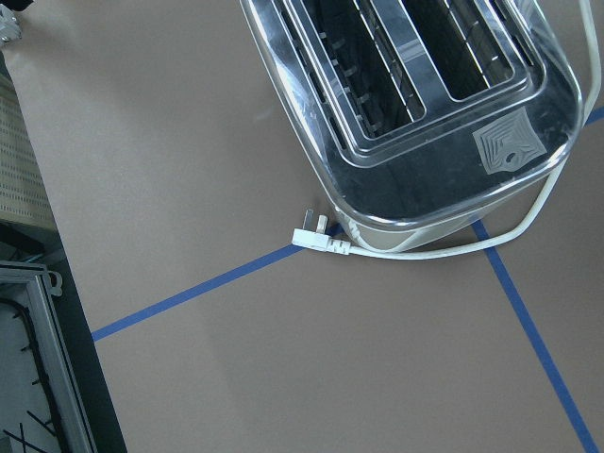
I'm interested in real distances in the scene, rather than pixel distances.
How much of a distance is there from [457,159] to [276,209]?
0.760 ft

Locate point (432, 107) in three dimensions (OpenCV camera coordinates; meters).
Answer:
(0.074, -0.069, 0.248)

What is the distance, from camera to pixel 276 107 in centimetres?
45.9

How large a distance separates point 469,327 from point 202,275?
26.2 cm

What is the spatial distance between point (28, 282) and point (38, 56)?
0.938 meters

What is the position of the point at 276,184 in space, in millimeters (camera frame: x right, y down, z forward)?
(-27, -45, 447)

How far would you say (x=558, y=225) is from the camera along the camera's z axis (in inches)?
15.73

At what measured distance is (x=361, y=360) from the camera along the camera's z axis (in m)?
0.410

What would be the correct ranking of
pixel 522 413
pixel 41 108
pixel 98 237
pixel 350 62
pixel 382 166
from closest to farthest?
pixel 382 166 < pixel 350 62 < pixel 522 413 < pixel 98 237 < pixel 41 108

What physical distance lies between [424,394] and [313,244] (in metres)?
0.168

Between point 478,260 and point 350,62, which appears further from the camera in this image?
point 478,260

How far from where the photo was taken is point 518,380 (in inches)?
15.22

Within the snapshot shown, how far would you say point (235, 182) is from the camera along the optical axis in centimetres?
45.4

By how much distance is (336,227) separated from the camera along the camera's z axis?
429 millimetres

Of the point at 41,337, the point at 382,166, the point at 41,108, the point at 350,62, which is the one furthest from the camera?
the point at 41,337

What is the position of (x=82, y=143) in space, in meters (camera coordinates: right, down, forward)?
(-0.245, -0.095, 0.490)

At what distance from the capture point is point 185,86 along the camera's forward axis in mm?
479

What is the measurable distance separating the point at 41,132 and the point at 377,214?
437mm

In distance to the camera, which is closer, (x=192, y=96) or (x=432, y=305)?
(x=432, y=305)

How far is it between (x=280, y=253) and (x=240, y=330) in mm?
86

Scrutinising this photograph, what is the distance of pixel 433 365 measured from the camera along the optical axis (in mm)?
399

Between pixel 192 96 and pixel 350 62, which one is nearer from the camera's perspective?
pixel 350 62

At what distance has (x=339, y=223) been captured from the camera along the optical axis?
430 millimetres
